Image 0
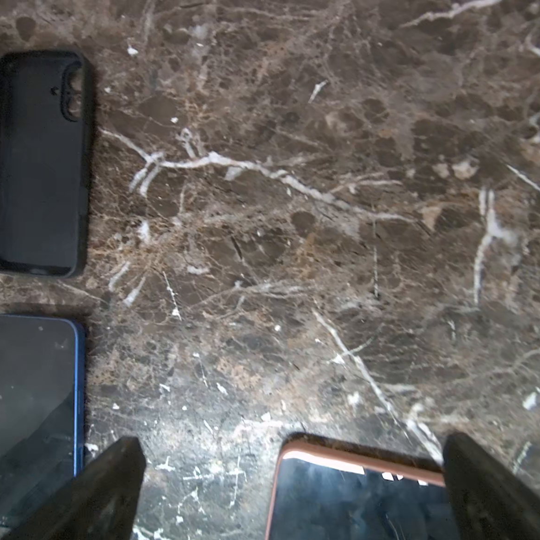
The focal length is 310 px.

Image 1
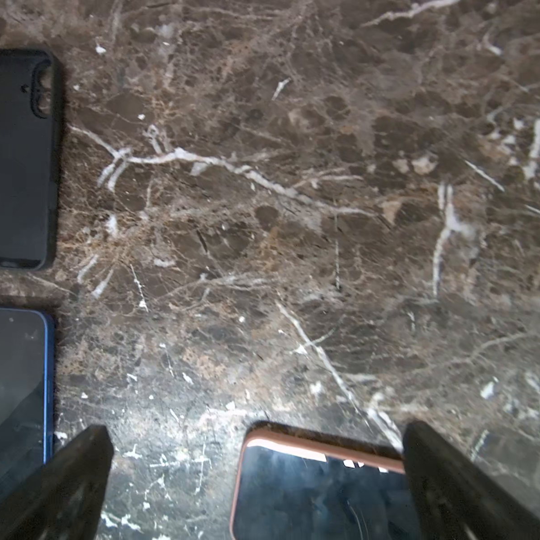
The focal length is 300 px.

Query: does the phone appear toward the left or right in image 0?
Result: left
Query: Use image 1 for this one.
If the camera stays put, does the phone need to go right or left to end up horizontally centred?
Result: right
